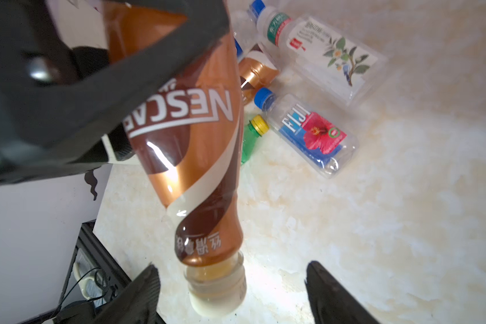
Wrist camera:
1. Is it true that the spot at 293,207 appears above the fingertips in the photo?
Yes
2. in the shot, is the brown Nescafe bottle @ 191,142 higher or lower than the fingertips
Higher
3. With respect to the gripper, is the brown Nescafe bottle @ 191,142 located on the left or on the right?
Left
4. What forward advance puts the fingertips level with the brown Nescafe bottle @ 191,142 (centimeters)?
1.2 cm
